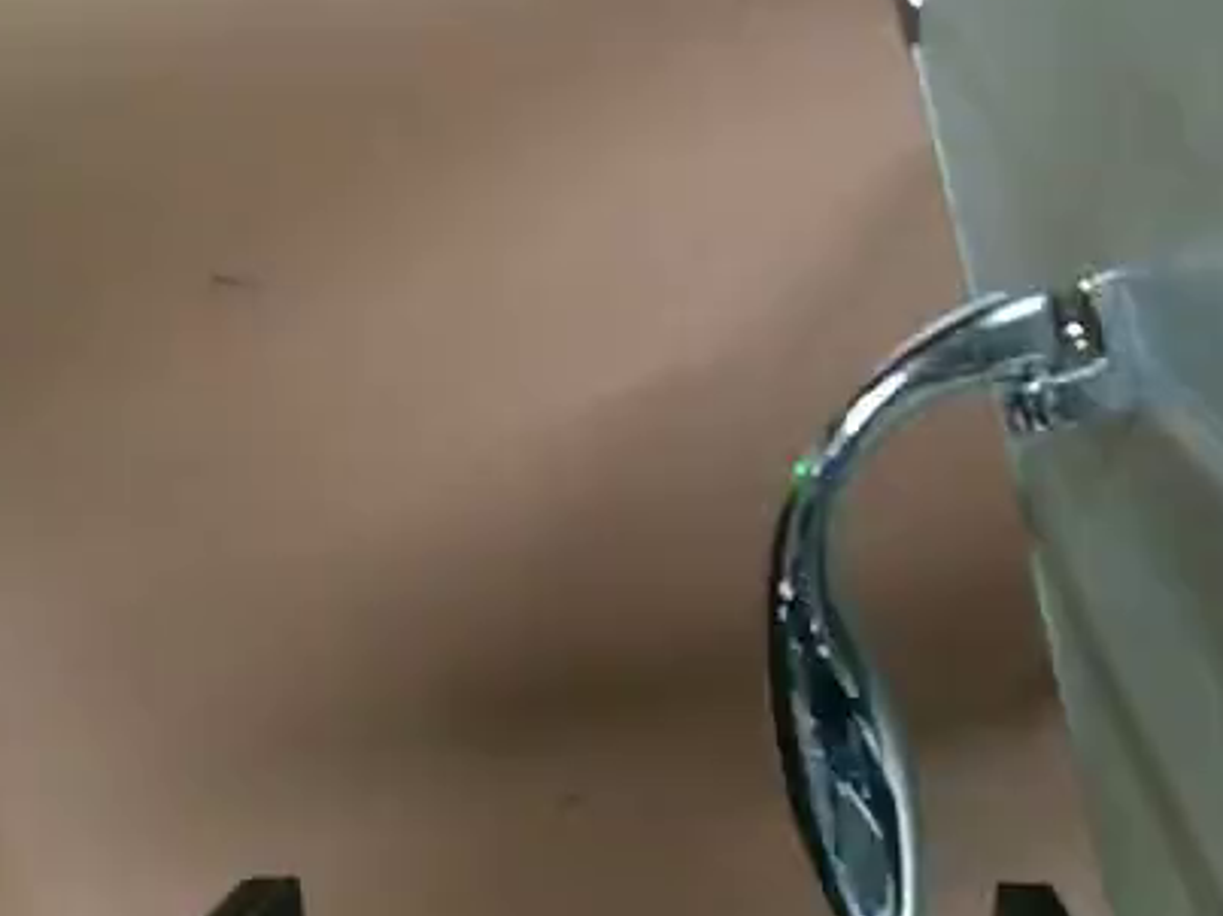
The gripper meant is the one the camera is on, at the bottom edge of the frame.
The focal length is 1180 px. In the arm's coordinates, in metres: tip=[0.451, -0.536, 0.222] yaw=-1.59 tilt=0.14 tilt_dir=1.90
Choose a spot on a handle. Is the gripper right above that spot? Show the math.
Handle: pixel (839, 717)
Where the gripper would land: (798, 559)
Error right in the image ≈ 0.023 m
Error up in the image ≈ 0.018 m (as if seen from straight overhead; perspective puts the point's pixel below the landing spot)
Image right, in the arm's axes = (cos(yaw), sin(yaw)) = (cos(-1.59), sin(-1.59)) = (-0.019, -1.000)
Image up, in the arm's axes = (-sin(yaw), cos(yaw)) = (1.000, -0.019)
Move = error right * image right + error up * image up = 0.023 * (-0.019, -1.000) + 0.018 * (1.000, -0.019) = (0.018, -0.023) m
New position = tip + move = (0.451, -0.536) + (0.018, -0.023) = (0.469, -0.559) m
Length of the move = sqrt(0.018^2 + (-0.023)^2) = 0.029 m
Lined up (within 0.02 m)? 0.029 >= 0.02, so no
